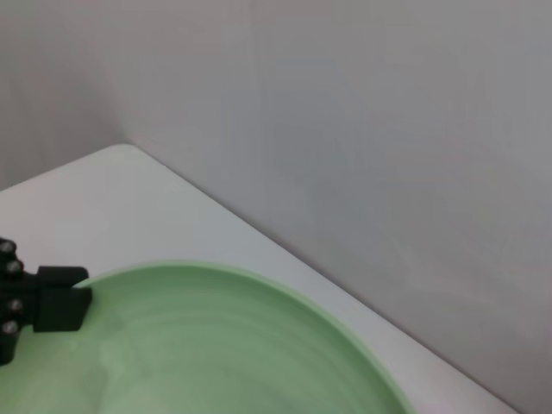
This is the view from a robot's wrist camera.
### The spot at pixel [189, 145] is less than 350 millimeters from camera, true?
no

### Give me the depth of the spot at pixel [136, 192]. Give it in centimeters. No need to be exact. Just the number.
60

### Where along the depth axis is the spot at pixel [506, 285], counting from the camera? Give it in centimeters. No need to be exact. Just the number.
36

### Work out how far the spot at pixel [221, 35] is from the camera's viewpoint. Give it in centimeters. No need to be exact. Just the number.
44

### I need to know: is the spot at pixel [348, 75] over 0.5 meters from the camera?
no

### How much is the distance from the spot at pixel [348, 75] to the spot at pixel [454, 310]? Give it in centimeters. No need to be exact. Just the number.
20

